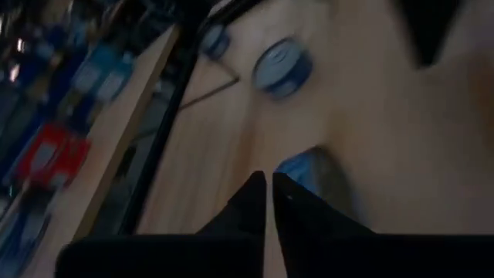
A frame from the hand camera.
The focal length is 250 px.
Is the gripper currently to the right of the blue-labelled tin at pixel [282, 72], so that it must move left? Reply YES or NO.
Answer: NO
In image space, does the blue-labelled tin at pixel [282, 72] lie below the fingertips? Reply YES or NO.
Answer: NO
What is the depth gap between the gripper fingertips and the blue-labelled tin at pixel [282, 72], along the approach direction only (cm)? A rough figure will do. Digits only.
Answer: 25
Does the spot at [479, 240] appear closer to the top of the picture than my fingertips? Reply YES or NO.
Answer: NO
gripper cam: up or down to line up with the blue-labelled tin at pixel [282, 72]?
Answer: up
